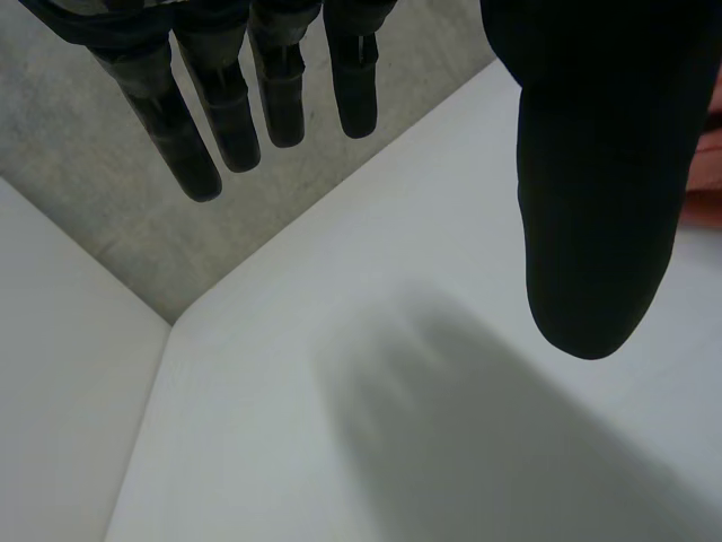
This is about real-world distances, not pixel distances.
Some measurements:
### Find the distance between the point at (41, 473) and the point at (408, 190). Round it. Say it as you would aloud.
Fifteen inches.

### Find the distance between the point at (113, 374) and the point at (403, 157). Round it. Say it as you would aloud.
Sixteen inches.

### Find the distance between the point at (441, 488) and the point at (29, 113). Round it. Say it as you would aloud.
Twenty-five inches.

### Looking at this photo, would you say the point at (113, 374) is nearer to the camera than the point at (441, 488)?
No.

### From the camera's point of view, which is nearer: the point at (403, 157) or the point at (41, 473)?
The point at (41, 473).

